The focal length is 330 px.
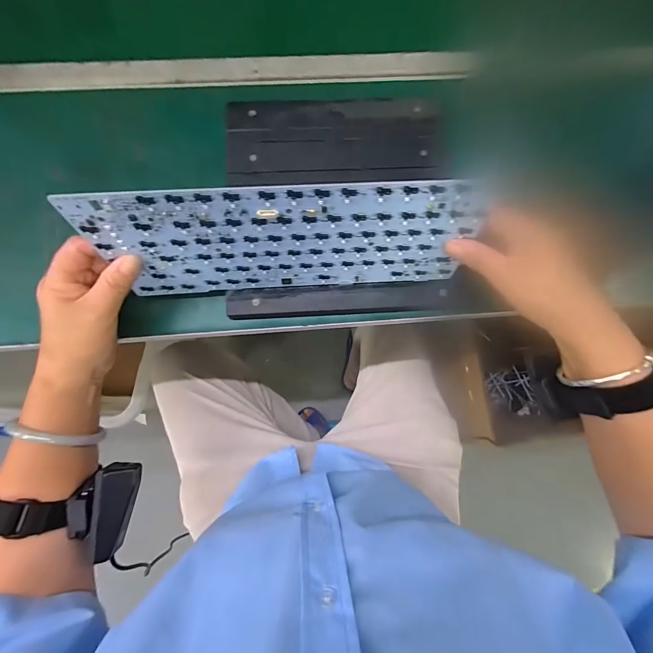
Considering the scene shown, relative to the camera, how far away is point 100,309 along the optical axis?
0.884ft

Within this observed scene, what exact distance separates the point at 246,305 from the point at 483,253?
0.223 meters

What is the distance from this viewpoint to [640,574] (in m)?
0.223

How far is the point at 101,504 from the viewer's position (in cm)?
26.4

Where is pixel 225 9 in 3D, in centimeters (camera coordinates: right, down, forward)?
(-50.5, -158.5, 164.1)

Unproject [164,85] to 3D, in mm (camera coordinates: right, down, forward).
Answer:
(-200, -298, 405)

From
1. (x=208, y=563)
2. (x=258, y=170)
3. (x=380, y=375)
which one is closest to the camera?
(x=208, y=563)

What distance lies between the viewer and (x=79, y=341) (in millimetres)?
263

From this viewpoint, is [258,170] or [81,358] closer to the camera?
[81,358]

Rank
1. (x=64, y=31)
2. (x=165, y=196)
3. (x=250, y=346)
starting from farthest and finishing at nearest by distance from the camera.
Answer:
(x=64, y=31)
(x=250, y=346)
(x=165, y=196)

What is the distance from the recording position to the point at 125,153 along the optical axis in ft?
1.253

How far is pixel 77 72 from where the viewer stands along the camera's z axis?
1.277 feet

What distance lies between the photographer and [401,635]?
0.584 feet

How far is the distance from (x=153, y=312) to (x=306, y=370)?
2.456ft

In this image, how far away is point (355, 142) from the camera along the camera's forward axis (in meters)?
0.378

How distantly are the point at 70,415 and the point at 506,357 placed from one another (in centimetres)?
54.0

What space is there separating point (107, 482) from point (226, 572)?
120 millimetres

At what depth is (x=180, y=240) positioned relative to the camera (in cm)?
25.9

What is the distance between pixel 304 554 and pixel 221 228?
249 mm

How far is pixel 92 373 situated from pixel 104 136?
0.938 feet

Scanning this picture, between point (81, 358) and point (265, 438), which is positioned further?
point (265, 438)

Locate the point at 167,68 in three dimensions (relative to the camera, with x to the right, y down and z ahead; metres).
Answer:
(-0.194, -0.315, 0.400)

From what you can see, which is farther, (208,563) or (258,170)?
(258,170)
